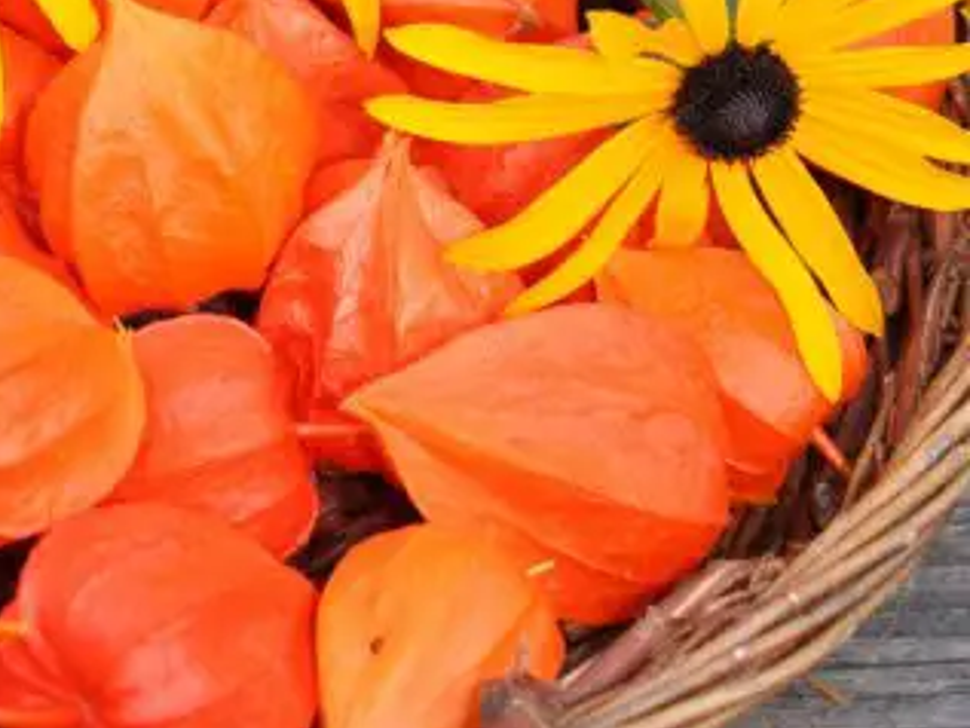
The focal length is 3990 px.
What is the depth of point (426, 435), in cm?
56.3
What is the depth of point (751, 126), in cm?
58.2
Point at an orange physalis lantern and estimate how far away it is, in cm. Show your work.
Pixel: (567, 448)
Opposite edges: (377, 380), (726, 512)
Size in the image = sqrt((726 - 377)^2 + (512 - 380)^2) = 373 px
Actual size: about 5.3 cm
Distance = focal length * actual size / size in the image = 3990 * 5.3 / 373 = 56.7 cm
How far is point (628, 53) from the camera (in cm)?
58.0
